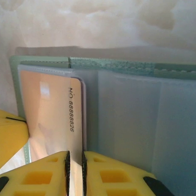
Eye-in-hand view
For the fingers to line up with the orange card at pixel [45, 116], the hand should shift 0.020 m left.
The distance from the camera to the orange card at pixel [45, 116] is 0.106 m.
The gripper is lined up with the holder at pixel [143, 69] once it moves 0.027 m right and 0.053 m up.
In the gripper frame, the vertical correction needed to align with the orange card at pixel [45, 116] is 0.015 m up.
